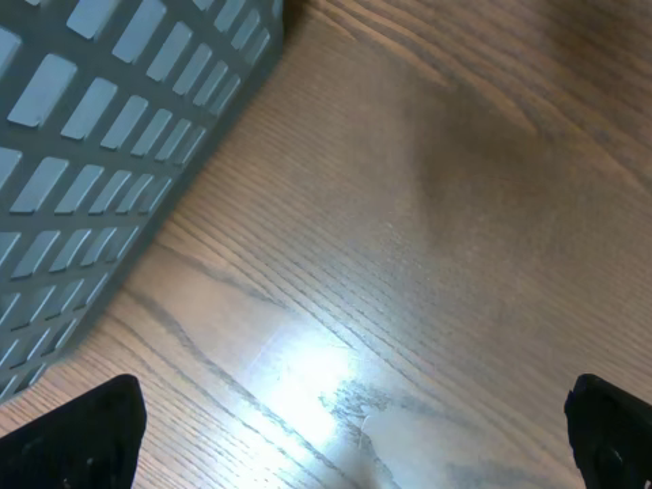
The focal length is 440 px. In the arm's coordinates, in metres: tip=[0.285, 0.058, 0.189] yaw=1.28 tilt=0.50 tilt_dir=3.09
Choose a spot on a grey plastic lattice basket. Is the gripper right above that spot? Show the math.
Grey plastic lattice basket: pixel (80, 95)
Spot straight below the gripper: (387, 305)
Offset right in the picture ≈ -0.107 m
Offset up in the picture ≈ 0.091 m
Picture right, in the arm's axes = (cos(yaw), sin(yaw)) = (cos(1.28), sin(1.28)) = (0.287, 0.958)
Picture up, in the arm's axes = (-sin(yaw), cos(yaw)) = (-0.958, 0.287)
Move = offset right × picture right + offset up × picture up = -0.107 × (0.287, 0.958) + 0.091 × (-0.958, 0.287) = (-0.118, -0.076) m
Target = tip + move = (0.285, 0.058) + (-0.118, -0.076) = (0.167, -0.018) m
Length of the move = √((-0.118)² + (-0.076)²) = 0.140 m
Lined up (within 0.02 m)? 0.140 ≥ 0.02, so no
